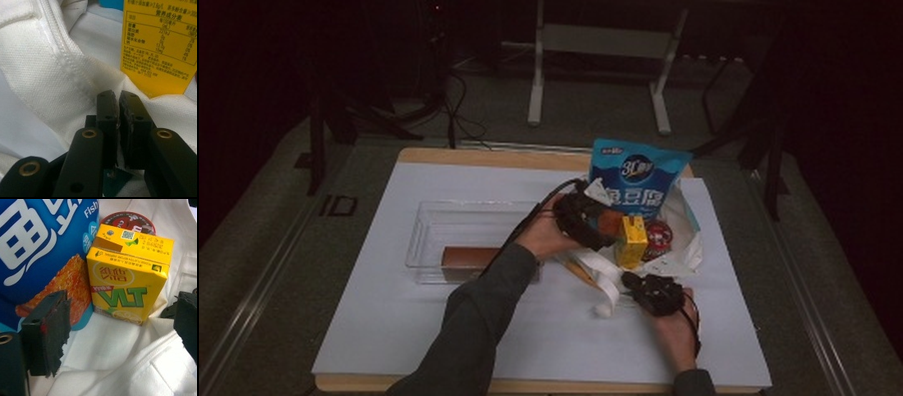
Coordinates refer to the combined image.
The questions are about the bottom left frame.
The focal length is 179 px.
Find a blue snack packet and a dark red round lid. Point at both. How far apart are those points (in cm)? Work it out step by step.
Blue snack packet: at (6, 248), depth ≈ 9.0 cm
Dark red round lid: at (129, 219), depth ≈ 20.4 cm
Offset in the image plane ≈ 10.1 cm
Depth offset = 20.4 − 9.0 = 11.4 cm
Distance = √(offset in the image plane² + depth offset²) = √(10.1² + 11.4²) = 15.2 cm
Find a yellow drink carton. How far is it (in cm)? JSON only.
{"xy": [127, 276], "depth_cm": 14.3}
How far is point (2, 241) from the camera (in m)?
0.087
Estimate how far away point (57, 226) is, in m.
0.116
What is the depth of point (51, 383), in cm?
14.4
